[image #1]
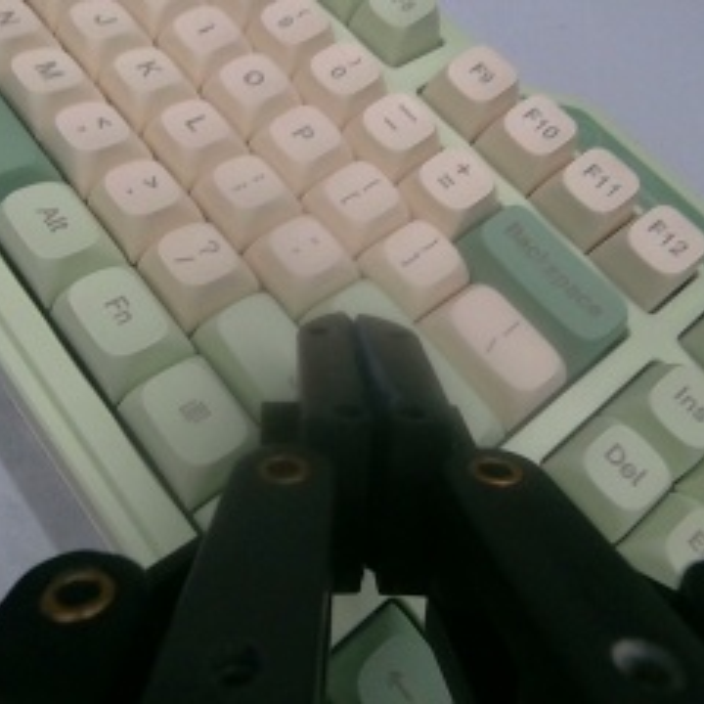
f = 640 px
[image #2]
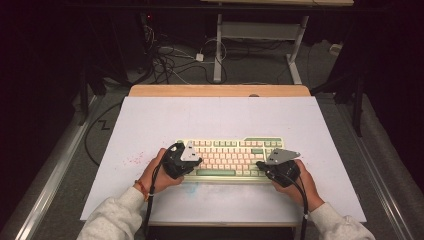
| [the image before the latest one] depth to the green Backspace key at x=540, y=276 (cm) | 12.9 |
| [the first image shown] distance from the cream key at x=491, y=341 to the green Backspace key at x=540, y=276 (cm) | 1.9 |
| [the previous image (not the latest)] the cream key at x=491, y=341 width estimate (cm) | 1.8 |
